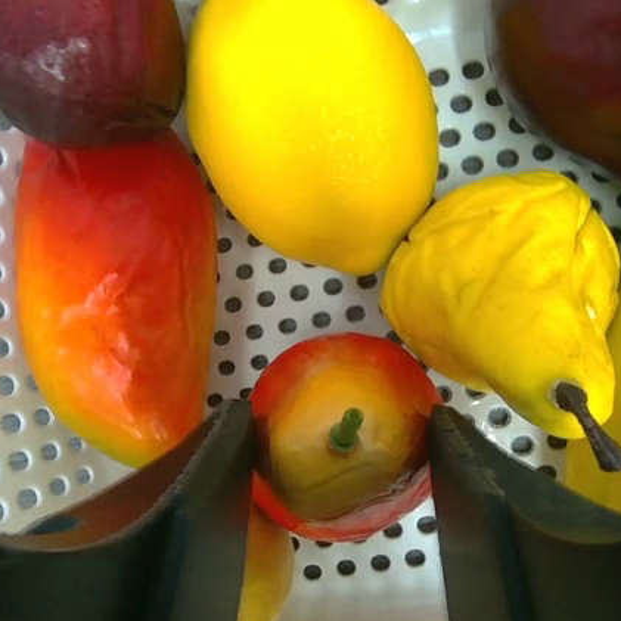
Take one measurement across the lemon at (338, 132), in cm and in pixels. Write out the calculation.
Real span ≈ 6.6 cm
Edge pixels: (189, 132), (437, 132)
Apparent span = 437 - 189 = 248 px
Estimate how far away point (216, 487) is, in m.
0.10
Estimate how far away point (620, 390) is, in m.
0.15
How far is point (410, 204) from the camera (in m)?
0.16
